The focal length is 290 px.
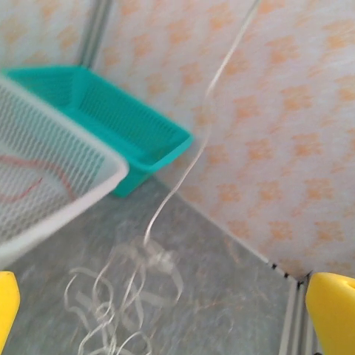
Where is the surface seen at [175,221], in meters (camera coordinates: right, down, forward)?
(-0.004, 0.086, 0.571)

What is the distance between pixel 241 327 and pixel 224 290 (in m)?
0.06

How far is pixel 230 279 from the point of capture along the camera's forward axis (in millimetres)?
512

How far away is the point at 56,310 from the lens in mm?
331

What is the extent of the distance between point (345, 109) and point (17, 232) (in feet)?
1.91

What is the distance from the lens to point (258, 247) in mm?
690

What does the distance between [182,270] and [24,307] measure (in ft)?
0.79

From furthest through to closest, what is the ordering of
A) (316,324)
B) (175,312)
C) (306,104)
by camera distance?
(306,104) > (175,312) > (316,324)

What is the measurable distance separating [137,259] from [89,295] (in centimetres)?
10.1

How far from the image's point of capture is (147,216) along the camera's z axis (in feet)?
1.78

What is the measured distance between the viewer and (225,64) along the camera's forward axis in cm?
60.9

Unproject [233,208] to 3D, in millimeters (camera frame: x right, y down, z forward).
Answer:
(131, 74, 690)

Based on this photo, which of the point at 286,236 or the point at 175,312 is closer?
the point at 175,312

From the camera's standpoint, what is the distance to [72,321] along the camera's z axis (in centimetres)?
33.0

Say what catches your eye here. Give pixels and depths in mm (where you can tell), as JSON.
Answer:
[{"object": "teal basket", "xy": [118, 122], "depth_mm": 716}, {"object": "white cable", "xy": [126, 290]}, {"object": "white basket", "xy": [22, 245], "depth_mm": 261}]

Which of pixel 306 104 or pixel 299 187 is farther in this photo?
pixel 299 187

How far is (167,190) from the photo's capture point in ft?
2.10

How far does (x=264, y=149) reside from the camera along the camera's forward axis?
0.63 m
